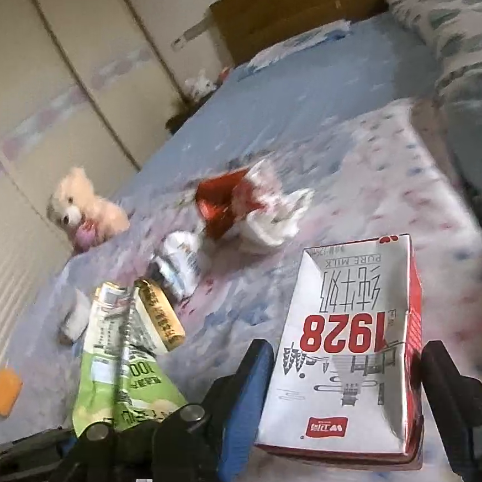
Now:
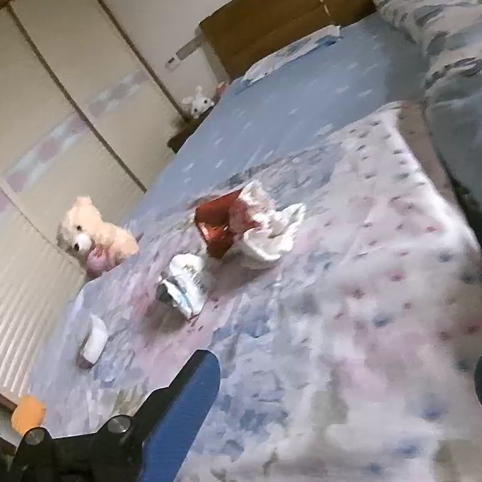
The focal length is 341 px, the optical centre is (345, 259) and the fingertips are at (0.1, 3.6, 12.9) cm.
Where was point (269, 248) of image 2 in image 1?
[273, 232]
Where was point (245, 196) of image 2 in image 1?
[253, 175]
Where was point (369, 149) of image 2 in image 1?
[380, 141]
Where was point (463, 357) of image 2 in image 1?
out of view
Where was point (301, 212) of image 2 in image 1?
[307, 198]
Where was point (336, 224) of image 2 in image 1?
[345, 214]
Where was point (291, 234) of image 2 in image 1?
[296, 220]
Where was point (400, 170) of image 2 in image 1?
[413, 165]
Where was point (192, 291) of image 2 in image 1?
[186, 272]
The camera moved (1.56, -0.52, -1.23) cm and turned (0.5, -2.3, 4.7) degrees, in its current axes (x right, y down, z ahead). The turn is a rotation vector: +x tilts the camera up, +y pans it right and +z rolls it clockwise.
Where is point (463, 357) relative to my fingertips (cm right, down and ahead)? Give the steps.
Same point in image 1: out of view, so can't triangulate
Depth ~ 15.7 cm
Right of the camera ~ 5.9 cm
Down from the camera ~ 4.9 cm
From the fingertips = (right, down, depth) - fingertips = (5.9, 4.9, 15.7) - (0.1, 3.6, 12.9) = (5.8, 1.3, 2.8) cm
Would the fingertips close on that exact spot? no
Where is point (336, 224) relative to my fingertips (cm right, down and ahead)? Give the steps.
Same point in image 1: (345, 214)
Lens distortion: small
With the camera's turn undone = (345, 214) rotated by (-0.5, 2.3, -4.7) degrees = (355, 217)
Disparity in x = 355 - 336 = 19 px
Pixels from centre = 355 - 345 = 10 px
Depth = (focal length * move right - pixels from centre * move ahead) / disparity = (341 * 1.56 - 10 * (-1.23)) / 19 = (531.96 - (-12.3)) / 19 = 544.26 / 19 = 28.6 cm
Right of the camera = (x - centre x) * depth / focal length = (336 - 345) * 28.6 / 341 = -0.8 cm
Down from the camera = (y - centre y) * depth / focal length = (224 - 259) * 28.6 / 341 = -2.9 cm
From the fingertips = (right, down, depth) - fingertips = (-0.8, -2.9, 28.6) - (0.1, 3.6, 12.9) = (-0.9, -6.5, 15.7) cm
Would the fingertips close on that exact spot? no
